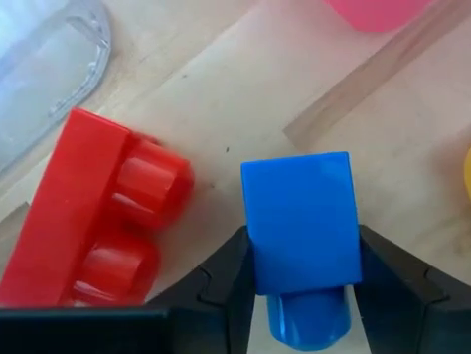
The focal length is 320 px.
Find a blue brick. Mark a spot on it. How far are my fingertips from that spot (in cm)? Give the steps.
Where the fingertips would meet: pixel (304, 238), depth: about 11.0 cm
Blue brick: pixel (302, 219), depth: about 8.9 cm
Forward = object depth - fingertip depth = 8.9 - 11.0 = -2.1 cm
Right of the fingertips: about -0.3 cm
Down from the fingertips: about -0.9 cm
Straight-line distance = sqrt(forward^2 + right^2 + down^2) = sqrt((-2.1)^2 + (-0.3)^2 + (-0.9)^2) = 2.3 cm
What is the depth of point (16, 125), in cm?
12.5
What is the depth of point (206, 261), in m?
0.078
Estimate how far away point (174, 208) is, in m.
0.109
